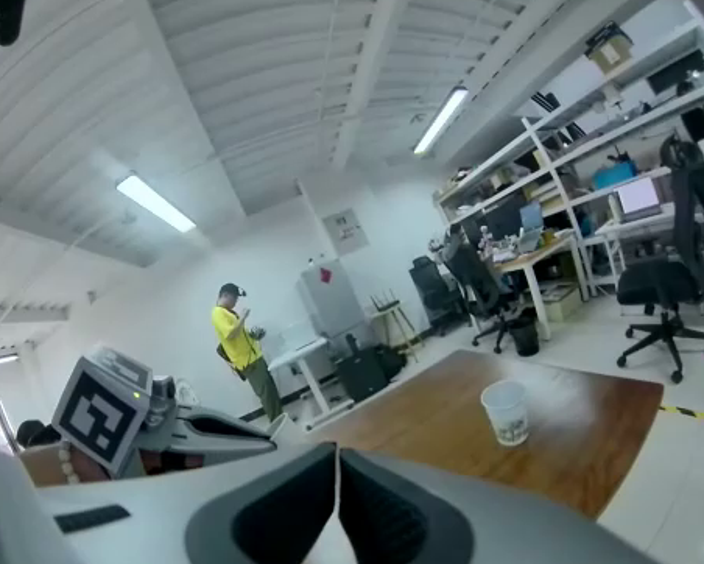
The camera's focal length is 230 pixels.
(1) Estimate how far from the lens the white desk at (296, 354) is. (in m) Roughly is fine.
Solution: Approx. 2.1 m
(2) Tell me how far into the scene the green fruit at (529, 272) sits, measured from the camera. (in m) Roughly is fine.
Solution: Not in frame
